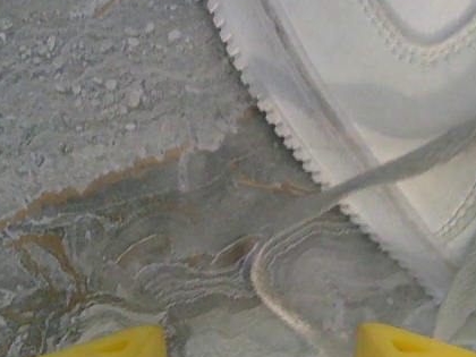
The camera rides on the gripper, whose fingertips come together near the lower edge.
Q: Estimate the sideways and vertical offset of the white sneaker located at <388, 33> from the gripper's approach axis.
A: right by 2.9 centimetres; up by 5.9 centimetres
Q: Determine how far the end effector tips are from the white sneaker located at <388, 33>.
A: 7.6 centimetres
